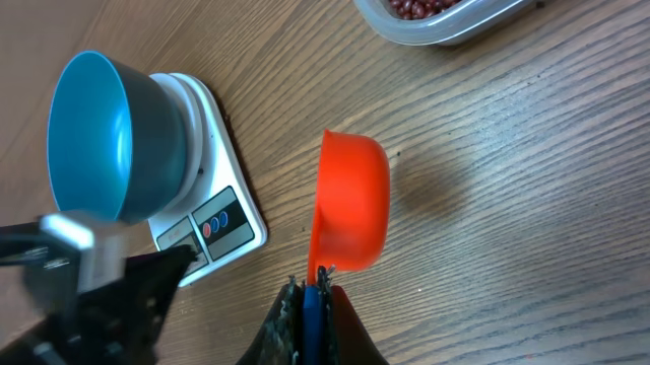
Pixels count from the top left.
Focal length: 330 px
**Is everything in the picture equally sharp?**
No, the dark object at the lower left is blurry, while the wood grain of the table is fairly sharp.

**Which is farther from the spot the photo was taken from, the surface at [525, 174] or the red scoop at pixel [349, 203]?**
The surface at [525, 174]

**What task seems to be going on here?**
It looks like the gripper is using a scoop to move small dark red beans and weigh them in a bowl on a scale.

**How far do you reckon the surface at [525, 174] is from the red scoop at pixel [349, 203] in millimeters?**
About 135 mm

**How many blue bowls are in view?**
One blue bowl

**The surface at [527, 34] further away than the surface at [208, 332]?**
No

